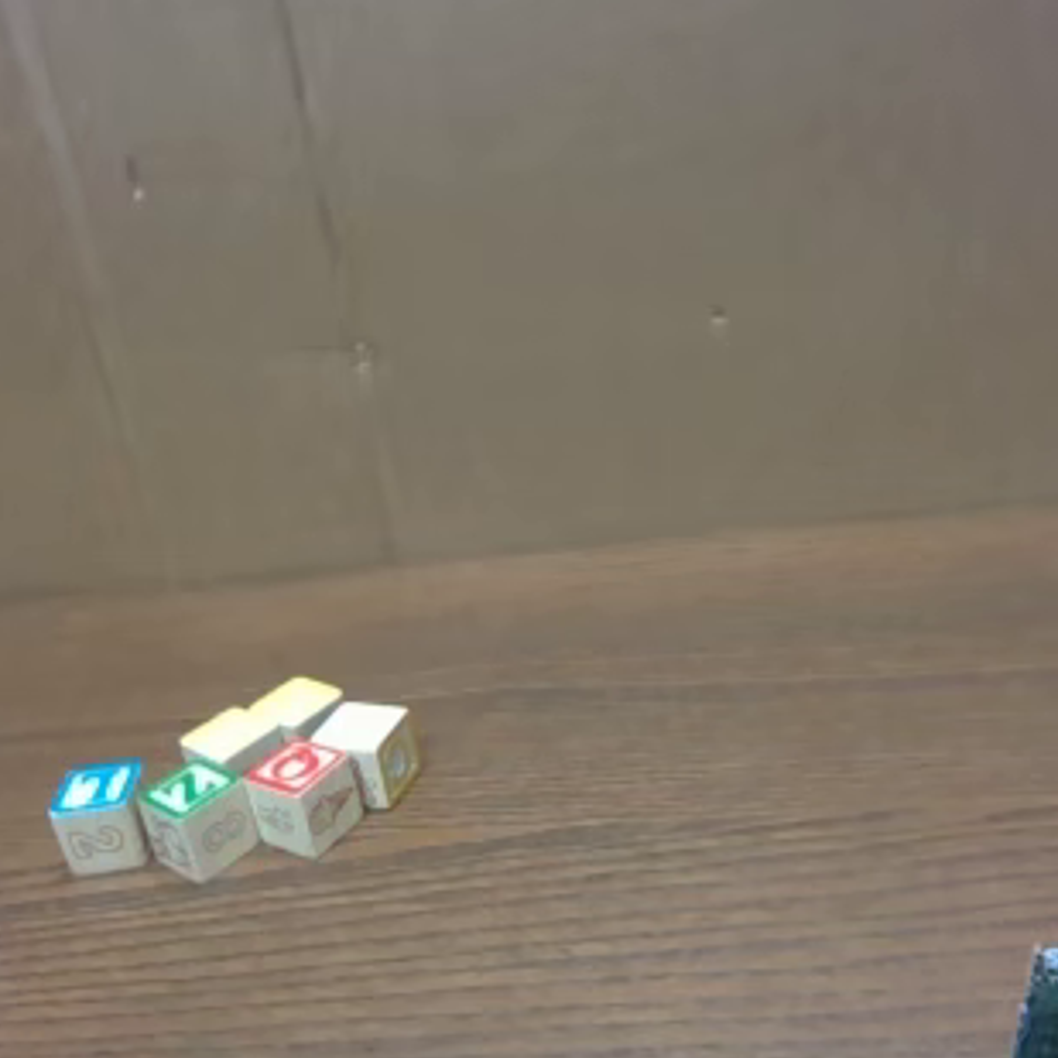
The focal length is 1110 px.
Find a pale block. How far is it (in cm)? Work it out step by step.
Location: (371, 727)
Edges: (346, 707), (410, 787)
Apparent size = sqrt((410 - 346)^2 + (787 - 707)^2) = 102 px
True size: about 4.1 cm
Depth = focal length * true size / apparent size = 1110 * 4.1 / 102 = 44.6 cm
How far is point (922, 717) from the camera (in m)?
0.433
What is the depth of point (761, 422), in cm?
58.7
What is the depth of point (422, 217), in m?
0.566
